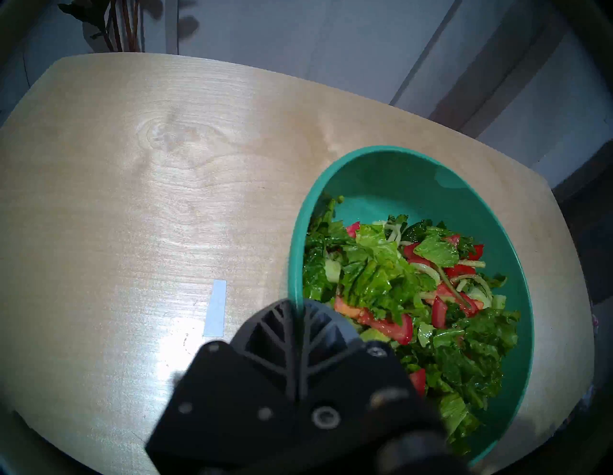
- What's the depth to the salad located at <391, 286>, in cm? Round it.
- around 15 centimeters
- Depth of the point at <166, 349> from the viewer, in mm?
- around 156 millimeters
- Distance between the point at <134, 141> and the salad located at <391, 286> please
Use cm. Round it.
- around 28 centimeters
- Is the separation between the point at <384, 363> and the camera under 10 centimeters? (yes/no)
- yes
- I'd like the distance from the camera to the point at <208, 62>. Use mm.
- around 315 millimeters
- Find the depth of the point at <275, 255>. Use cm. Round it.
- around 21 centimeters
